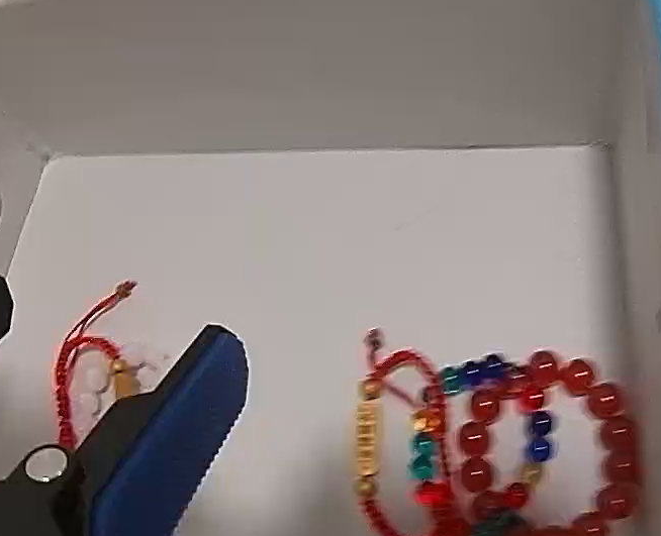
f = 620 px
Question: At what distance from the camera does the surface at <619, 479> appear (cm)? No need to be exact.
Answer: approx. 20 centimetres

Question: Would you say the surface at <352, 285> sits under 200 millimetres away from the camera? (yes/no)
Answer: no

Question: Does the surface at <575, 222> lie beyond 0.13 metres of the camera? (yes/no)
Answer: yes

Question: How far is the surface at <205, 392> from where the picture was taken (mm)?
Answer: approx. 105 millimetres

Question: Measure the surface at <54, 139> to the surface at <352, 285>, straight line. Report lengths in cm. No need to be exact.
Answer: approx. 20 centimetres

